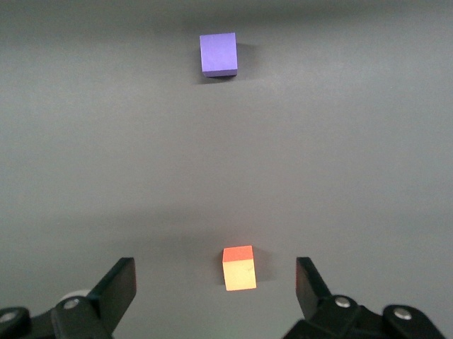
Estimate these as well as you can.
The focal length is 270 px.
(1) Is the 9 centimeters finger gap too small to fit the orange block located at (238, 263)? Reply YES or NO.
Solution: NO
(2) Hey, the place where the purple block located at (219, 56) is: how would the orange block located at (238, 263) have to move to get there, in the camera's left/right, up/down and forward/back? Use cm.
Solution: 3.4 centimeters left / 37.7 centimeters up / 6.1 centimeters back
